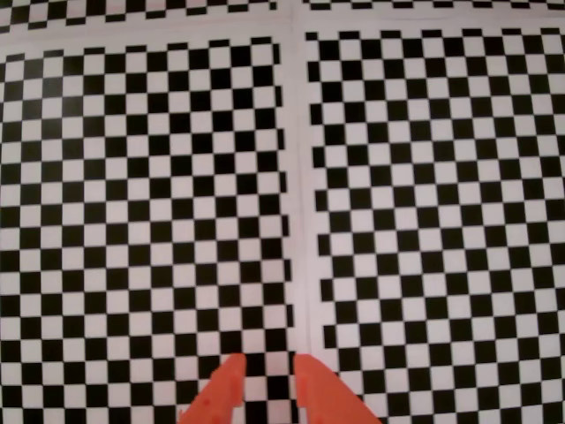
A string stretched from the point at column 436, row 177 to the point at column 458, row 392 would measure 0.064m.
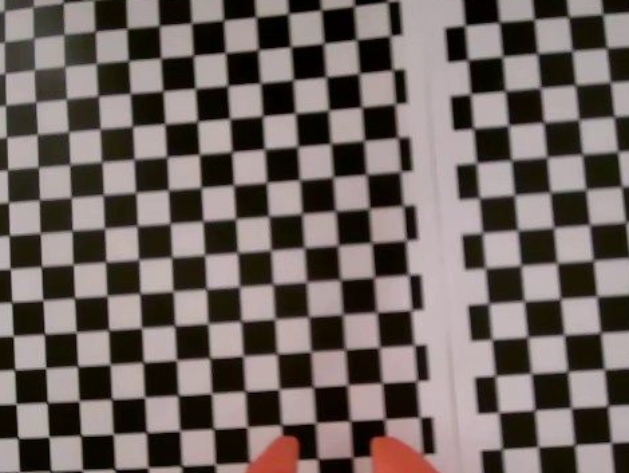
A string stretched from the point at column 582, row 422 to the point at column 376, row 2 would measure 0.087m.
